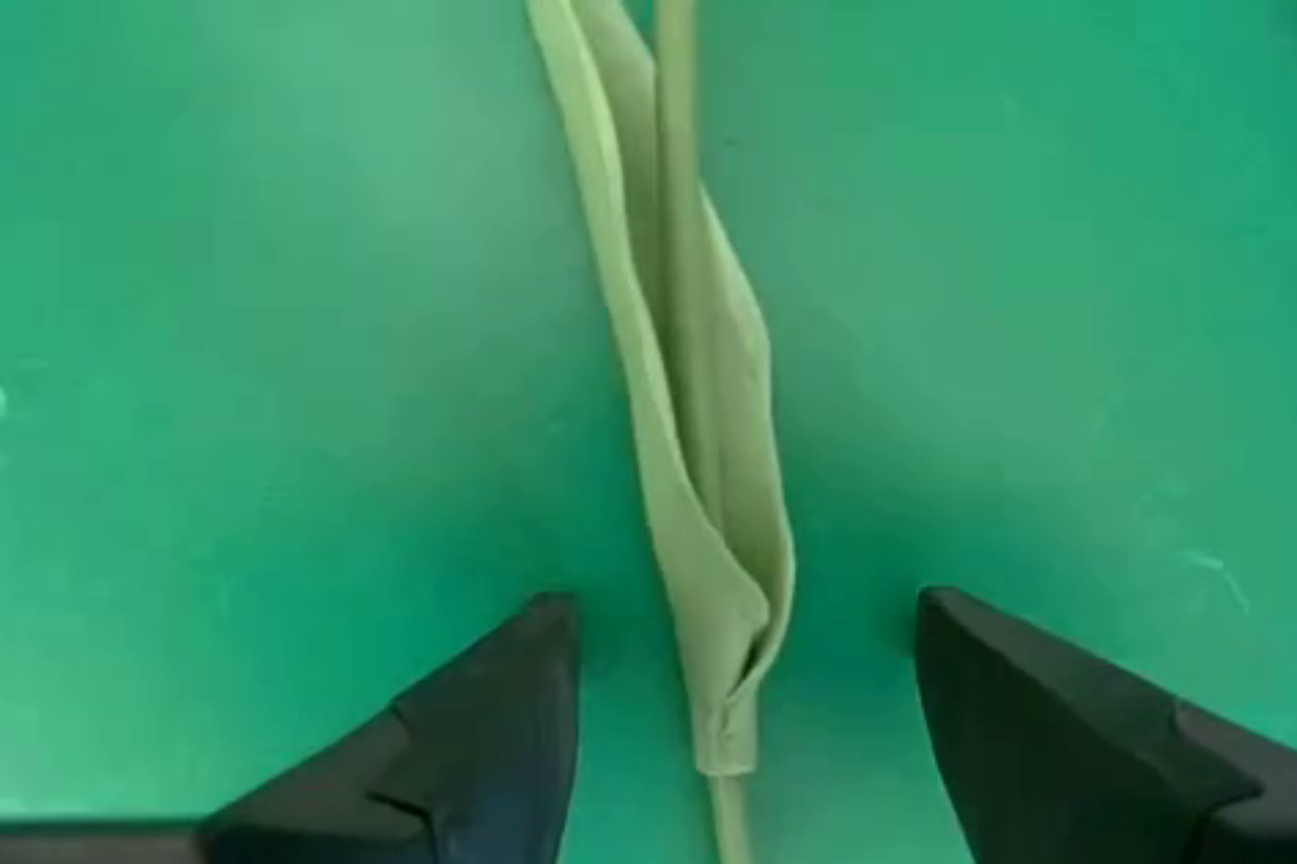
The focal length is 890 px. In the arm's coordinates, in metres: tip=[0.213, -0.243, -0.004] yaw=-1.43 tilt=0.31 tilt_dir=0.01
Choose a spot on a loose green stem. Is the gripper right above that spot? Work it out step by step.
Loose green stem: pixel (708, 495)
Where the gripper would land: (734, 638)
Gap right in the picture: about -0.004 m
Gap up in the picture: about 0.018 m
Picture right, in the arm's axes = (cos(yaw), sin(yaw)) = (cos(-1.43), sin(-1.43)) = (0.140, -0.990)
Picture up, in the arm's axes = (-sin(yaw), cos(yaw)) = (0.990, 0.140)
Move = gap right * picture right + gap up * picture up = -0.004 * (0.140, -0.990) + 0.018 * (0.990, 0.140) = (0.017, 0.006) m
Goal = tip + move = (0.213, -0.243) + (0.017, 0.006) = (0.230, -0.237) m
Length of the move = sqrt(0.017^2 + 0.006^2) = 0.018 m
Lined up (within 0.02 m)? 0.018 < 0.02, so yes
